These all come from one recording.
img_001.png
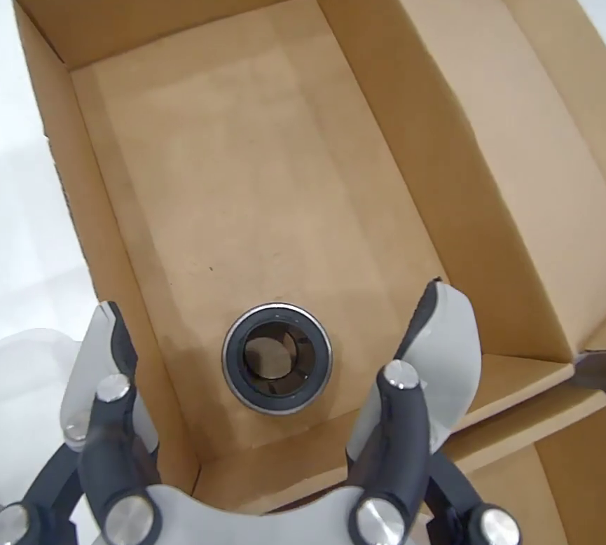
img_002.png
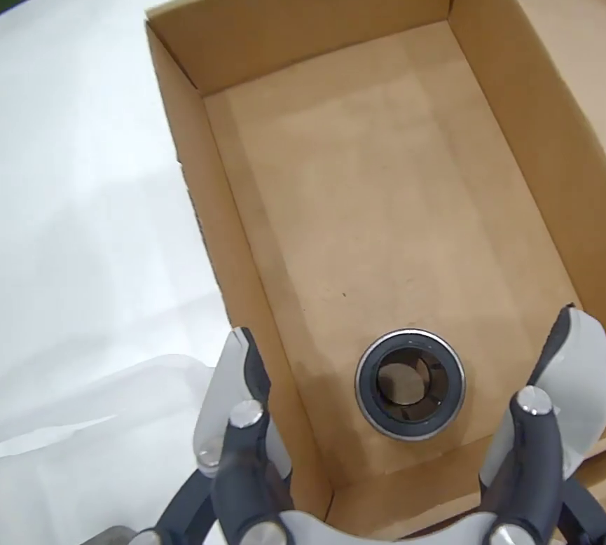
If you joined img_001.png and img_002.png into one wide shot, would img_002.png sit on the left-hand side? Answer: yes
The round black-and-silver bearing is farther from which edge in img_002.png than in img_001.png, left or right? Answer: left
